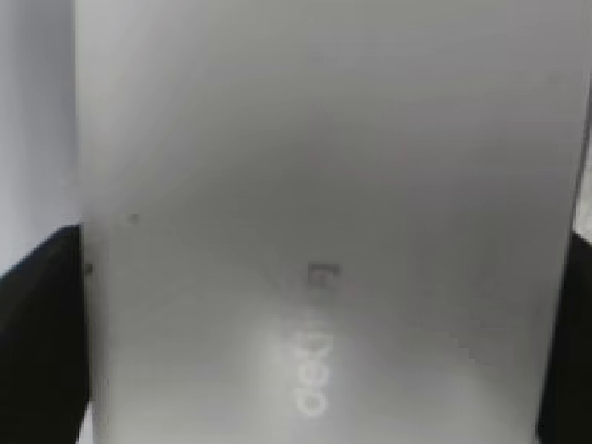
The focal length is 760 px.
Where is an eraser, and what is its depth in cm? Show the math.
Pixel: (331, 157)
Endpoints: (78, 139), (583, 139)
Size in the image = 583 − 78 = 505 px
Real size ≈ 6.3 cm
Depth = focal length × real size ÷ size in the image = 760 × 6.3 ÷ 505 = 9.5 cm
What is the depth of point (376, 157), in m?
0.10
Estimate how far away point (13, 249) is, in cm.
14.7
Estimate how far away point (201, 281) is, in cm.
9.9
